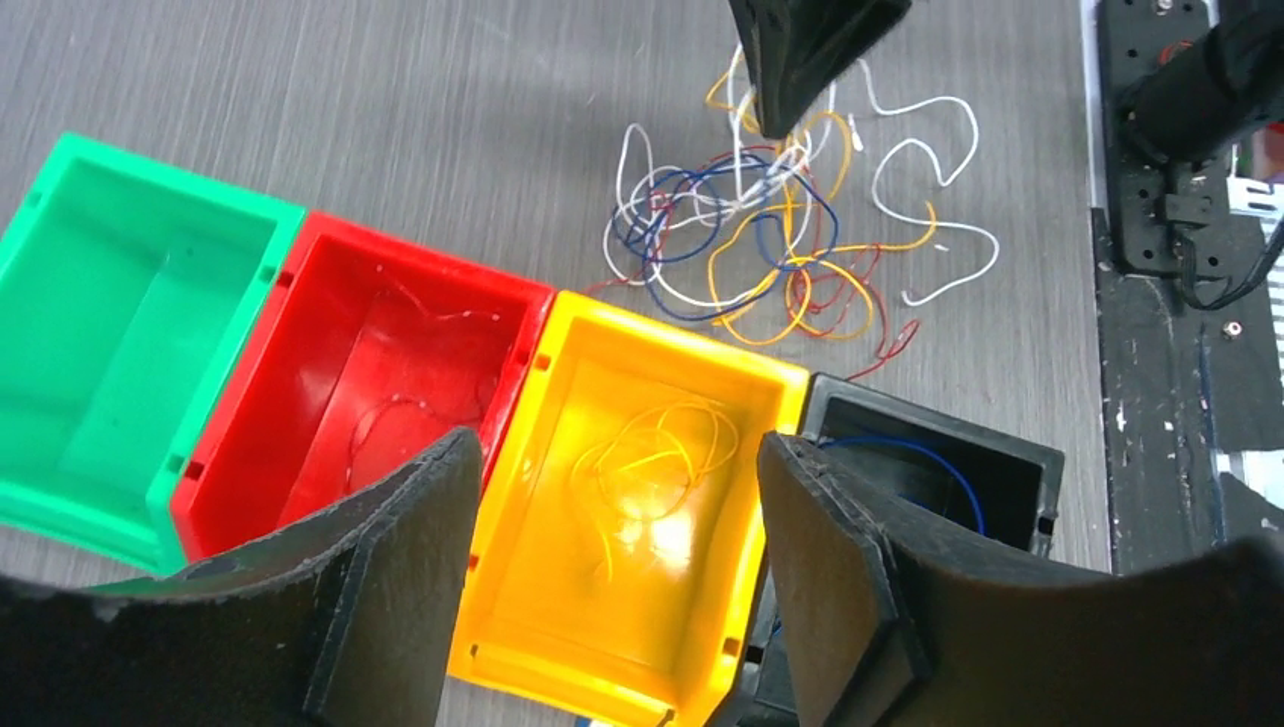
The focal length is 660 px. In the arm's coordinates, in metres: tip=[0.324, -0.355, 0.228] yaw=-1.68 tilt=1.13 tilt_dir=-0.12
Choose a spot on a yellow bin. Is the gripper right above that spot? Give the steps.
Yellow bin: at (617, 538)
Going straight down, the gripper lands at: (628, 497)
Offset right in the picture: about -0.007 m
Offset up in the picture: about -0.021 m
Picture right, in the arm's axes = (cos(yaw), sin(yaw)) = (cos(-1.68), sin(-1.68)) = (-0.109, -0.994)
Picture up, in the arm's axes = (-sin(yaw), cos(yaw)) = (0.994, -0.109)
Move = offset right * picture right + offset up * picture up = -0.007 * (-0.109, -0.994) + (-0.021) * (0.994, -0.109) = (-0.020, 0.009) m
Target = tip + move = (0.324, -0.355) + (-0.020, 0.009) = (0.304, -0.346) m
Distance to move = sqrt((-0.020)^2 + 0.009^2) = 0.022 m
Lined up (within 0.02 m)? 0.022 >= 0.02, so no
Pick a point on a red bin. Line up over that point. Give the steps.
Red bin: at (385, 359)
Going straight down, the gripper lands at: (628, 497)
Offset right in the picture: about -0.135 m
Offset up in the picture: about 0.075 m
Picture right, in the arm's axes = (cos(yaw), sin(yaw)) = (cos(-1.68), sin(-1.68)) = (-0.109, -0.994)
Picture up, in the arm's axes = (-sin(yaw), cos(yaw)) = (0.994, -0.109)
Move = offset right * picture right + offset up * picture up = -0.135 * (-0.109, -0.994) + 0.075 * (0.994, -0.109) = (0.089, 0.126) m
Target = tip + move = (0.324, -0.355) + (0.089, 0.126) = (0.413, -0.229) m
Distance to move = sqrt(0.089^2 + 0.126^2) = 0.154 m
Lined up before moving (within 0.02 m)? 0.154 >= 0.02, so no
